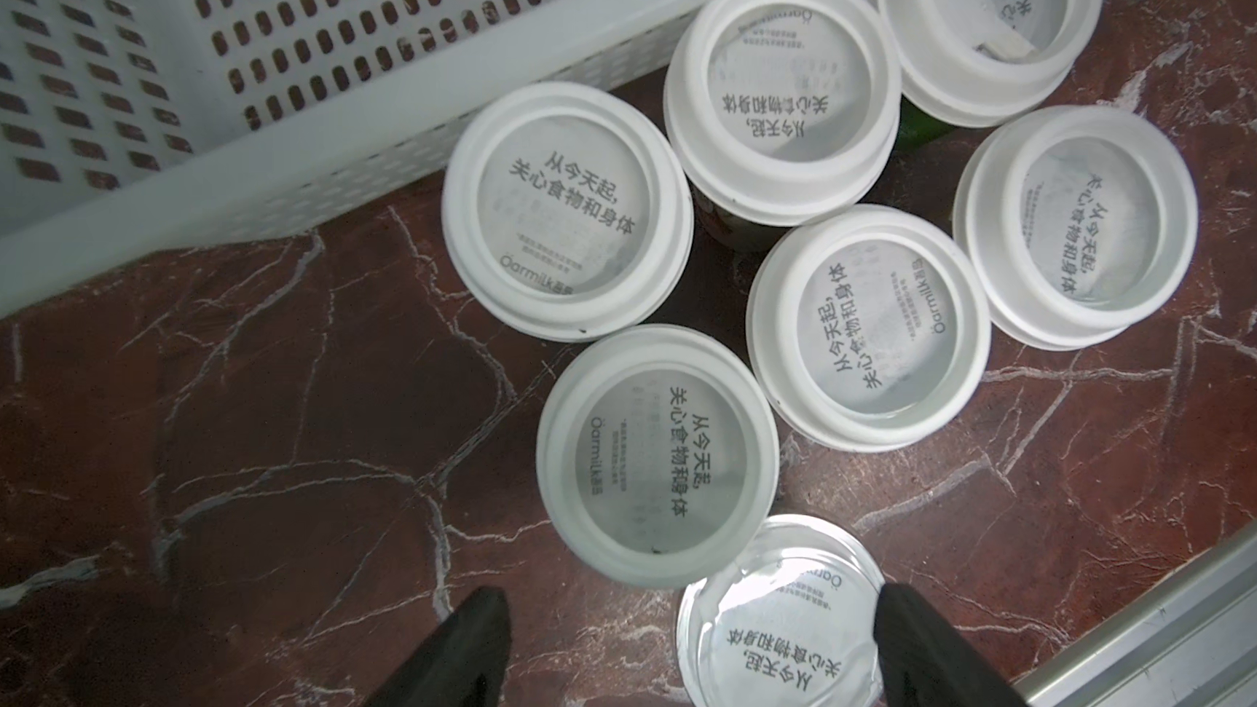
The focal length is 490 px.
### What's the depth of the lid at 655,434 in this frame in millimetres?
147 mm

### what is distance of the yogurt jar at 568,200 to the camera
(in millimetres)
148 mm

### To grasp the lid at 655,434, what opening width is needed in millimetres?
67 mm

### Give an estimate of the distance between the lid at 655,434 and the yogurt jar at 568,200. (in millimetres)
71 mm

